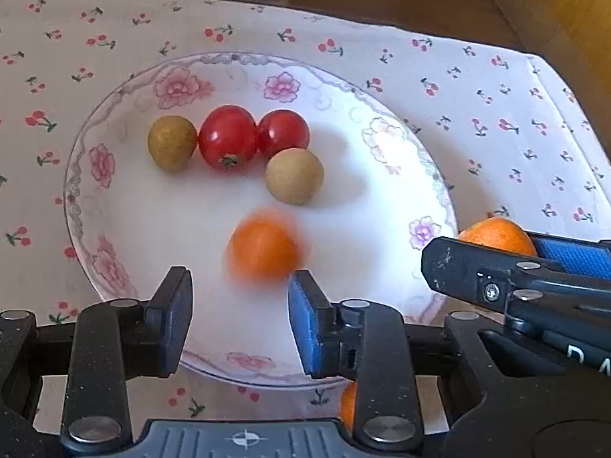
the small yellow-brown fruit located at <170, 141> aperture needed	23 mm
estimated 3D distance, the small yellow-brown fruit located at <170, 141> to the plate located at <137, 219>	41 mm
